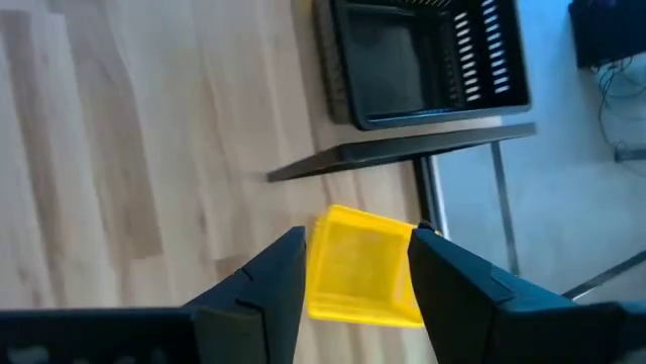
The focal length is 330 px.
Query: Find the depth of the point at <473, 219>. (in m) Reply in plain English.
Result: I'd estimate 1.70 meters.
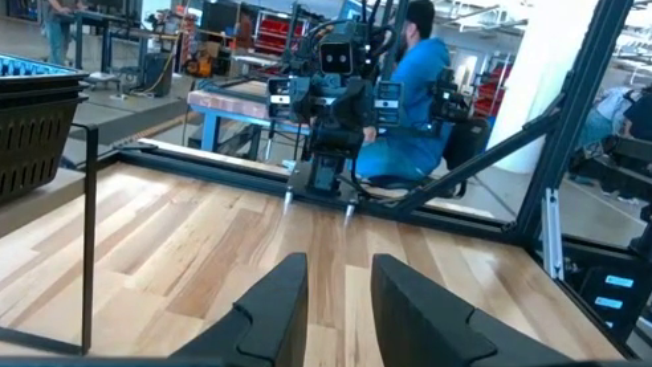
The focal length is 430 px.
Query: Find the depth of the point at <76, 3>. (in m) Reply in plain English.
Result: I'd estimate 3.75 meters.
